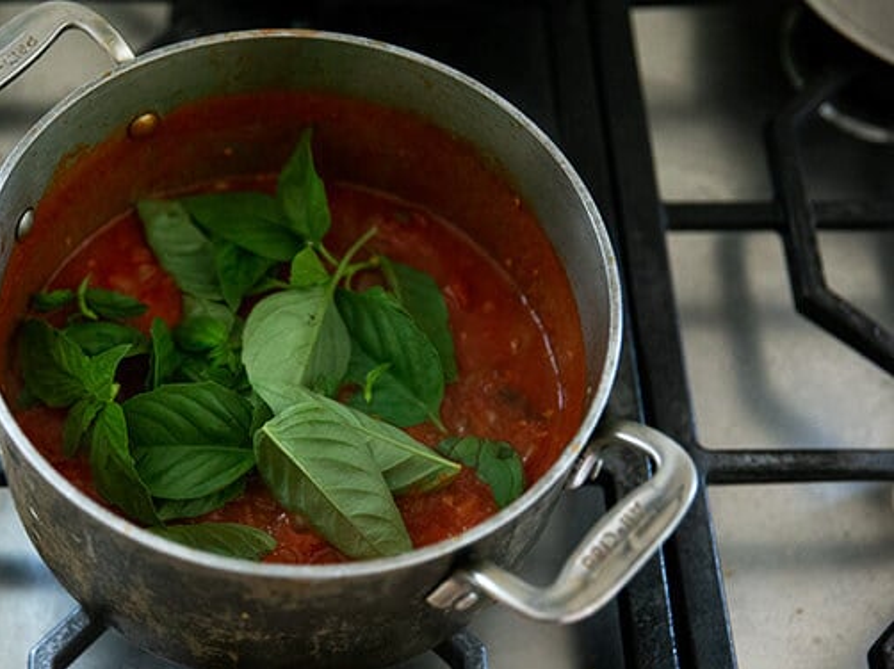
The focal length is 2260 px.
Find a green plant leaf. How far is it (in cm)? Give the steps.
Position in the image: (389, 447)
Edge pixels: (284, 390), (444, 484)
Span in pixels = √((444 - 284)² + (484 - 390)²) = 186 px
Physical span ≈ 6.6 cm
Distance = focal length × physical span / span in pixels = 2260 × 6.6 / 186 = 80.2 cm
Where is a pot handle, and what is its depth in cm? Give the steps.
Position in the image: (599, 543)
Edge pixels: (456, 611), (691, 461)
Span in pixels = √((691 - 456)² + (611 - 461)²) = 279 px
Physical span ≈ 9.0 cm
Distance = focal length × physical span / span in pixels = 2260 × 9.0 / 279 = 72.9 cm
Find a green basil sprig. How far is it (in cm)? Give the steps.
Position in the image: (262, 374)
Edge pixels: (31, 324), (508, 449)
Span in pixels = √((508 - 31)² + (449 - 324)²) = 493 px
Physical span ≈ 18.1 cm
Distance = focal length × physical span / span in pixels = 2260 × 18.1 / 493 = 83.0 cm
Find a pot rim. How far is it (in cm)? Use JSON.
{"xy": [291, 568], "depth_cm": 71.6}
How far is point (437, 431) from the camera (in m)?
0.848
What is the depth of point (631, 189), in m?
0.928
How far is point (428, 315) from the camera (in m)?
0.869
